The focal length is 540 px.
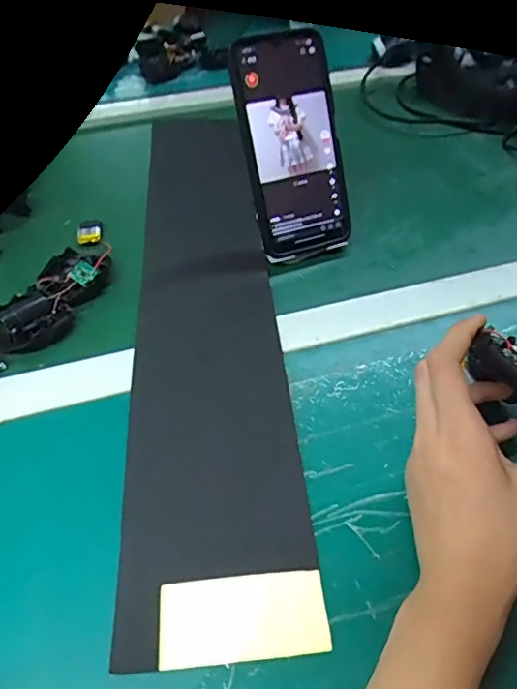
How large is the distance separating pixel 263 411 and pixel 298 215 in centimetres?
19.0

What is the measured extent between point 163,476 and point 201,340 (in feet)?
0.370

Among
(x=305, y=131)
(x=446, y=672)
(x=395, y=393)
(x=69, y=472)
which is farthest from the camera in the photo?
(x=305, y=131)

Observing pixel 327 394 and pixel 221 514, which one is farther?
pixel 327 394

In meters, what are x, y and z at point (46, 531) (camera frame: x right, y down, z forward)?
(-0.122, 0.108, 0.312)

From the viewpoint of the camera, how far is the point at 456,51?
0.726 meters

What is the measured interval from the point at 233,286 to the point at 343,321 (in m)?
0.091

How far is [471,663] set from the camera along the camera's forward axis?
0.730 feet

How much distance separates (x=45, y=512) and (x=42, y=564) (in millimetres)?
30

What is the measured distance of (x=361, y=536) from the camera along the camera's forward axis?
30.9 centimetres

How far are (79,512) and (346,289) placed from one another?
0.272 metres

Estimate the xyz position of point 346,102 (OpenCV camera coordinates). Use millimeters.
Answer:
(110, -303, 676)

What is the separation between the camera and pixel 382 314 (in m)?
0.416

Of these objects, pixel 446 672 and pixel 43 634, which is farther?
pixel 43 634

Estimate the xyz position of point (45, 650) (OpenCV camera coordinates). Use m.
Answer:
(-0.108, 0.155, 0.273)

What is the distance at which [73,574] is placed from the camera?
295 mm

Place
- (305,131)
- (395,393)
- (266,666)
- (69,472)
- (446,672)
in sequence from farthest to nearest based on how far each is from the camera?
(305,131)
(395,393)
(69,472)
(266,666)
(446,672)

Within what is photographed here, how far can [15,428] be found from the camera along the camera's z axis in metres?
0.359

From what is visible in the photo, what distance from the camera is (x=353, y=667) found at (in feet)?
0.865

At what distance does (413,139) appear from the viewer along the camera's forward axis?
622 mm

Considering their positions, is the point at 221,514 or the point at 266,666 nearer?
the point at 266,666

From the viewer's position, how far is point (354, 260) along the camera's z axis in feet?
1.581

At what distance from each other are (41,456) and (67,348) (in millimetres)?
100
